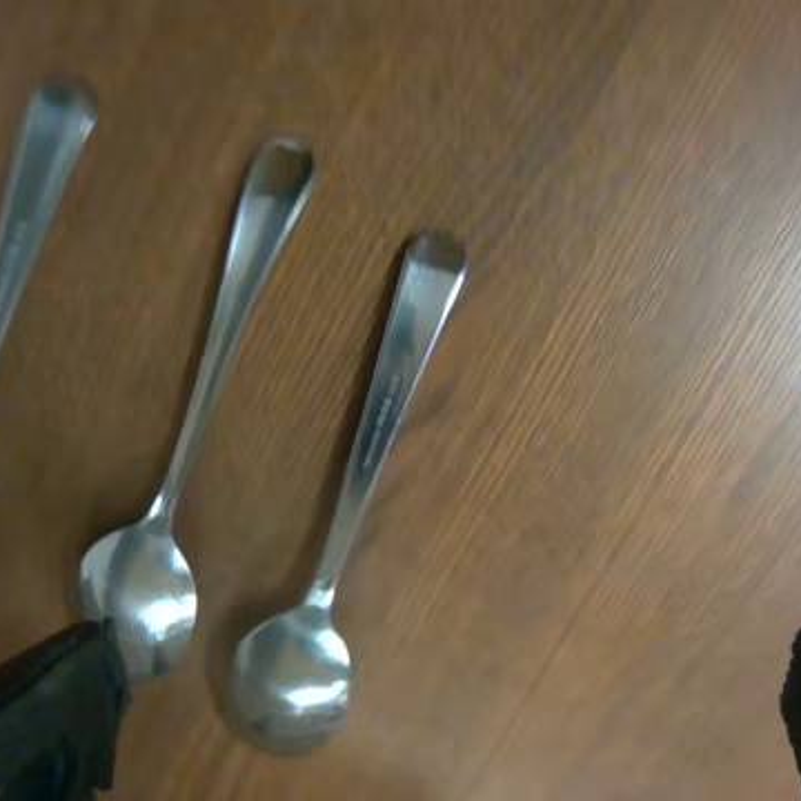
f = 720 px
Determine, in the wrist camera frame, whether the TCP must shift up or down to point straight at the spoon handle at <437, 263>.

up

Tool tip moves 34 cm along its heading. Still short of the spoon handle at <437, 263> afterwards?

no

Please report the left/right offset of the spoon handle at <437, 263> from the gripper.

left by 0.4 cm

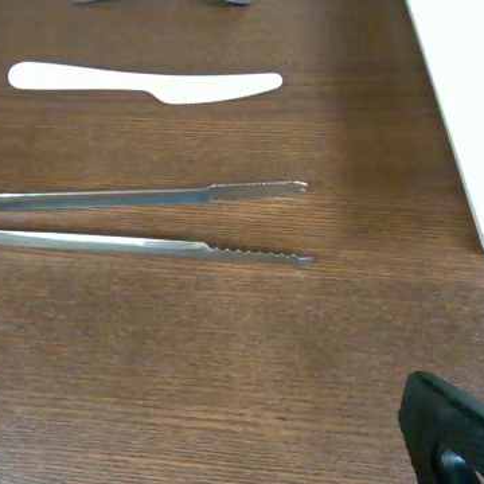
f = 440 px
Determine, in the wrist camera frame, whether the TCP must shift up or down to point straight at the pale plastic knife at <39, 75>.

up

Tool tip moves 10 cm along its heading. Still short of the pale plastic knife at <39, 75> afterwards?

yes

Please report the left/right offset of the pale plastic knife at <39, 75> from the gripper.

left by 10.4 cm

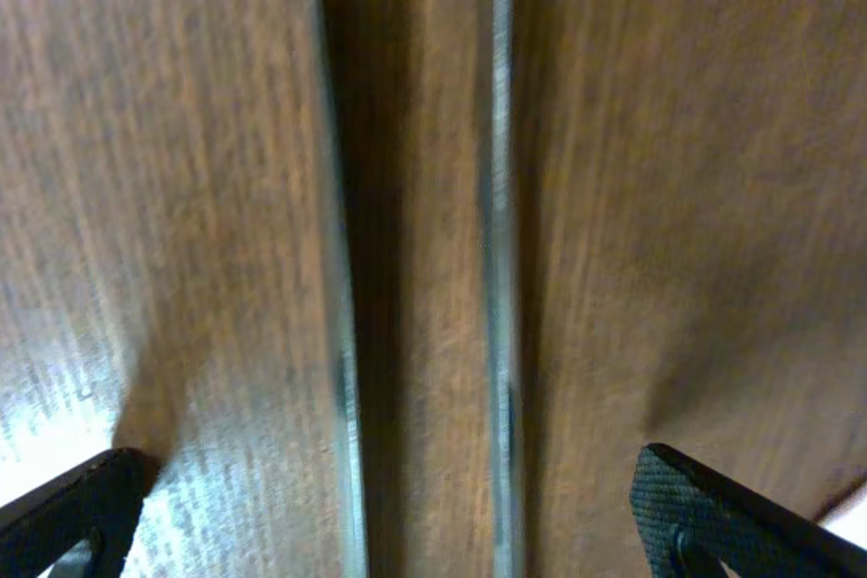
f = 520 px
Determine, in the wrist camera frame, whether the TCP must shift up or down to point straight at the thin metal utensil at <501, 339>.

up

Please report the left/right offset of the thin metal utensil at <501, 339> from the gripper.

right by 2.1 cm

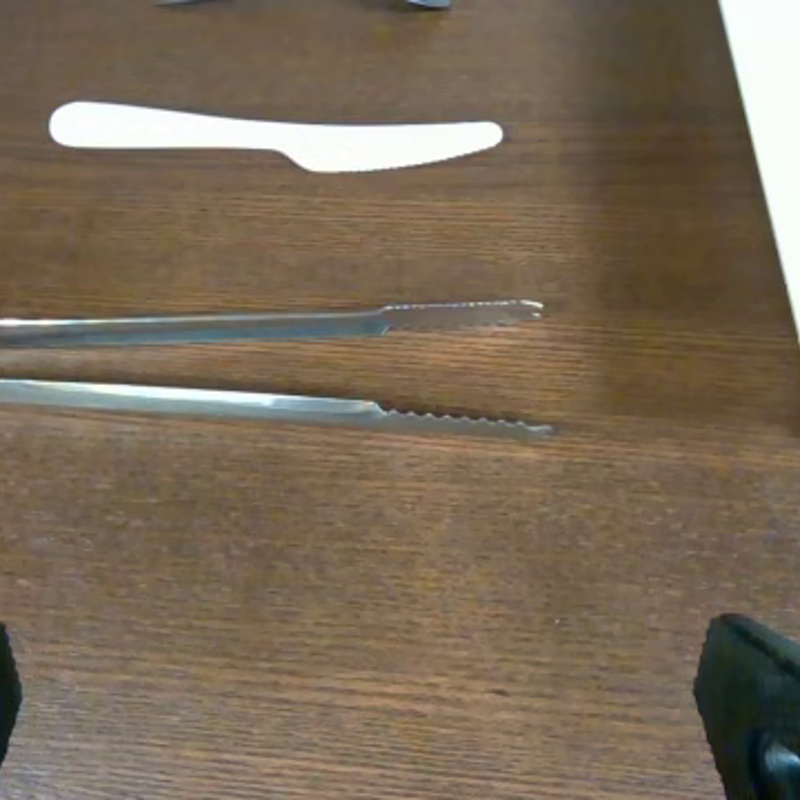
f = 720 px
Determine, in the wrist camera frame, whether the TCP must shift up or down to point straight at the pale plastic knife at <105, 125>.

up

Please report the left/right offset of the pale plastic knife at <105, 125> from the gripper.

left by 10.2 cm

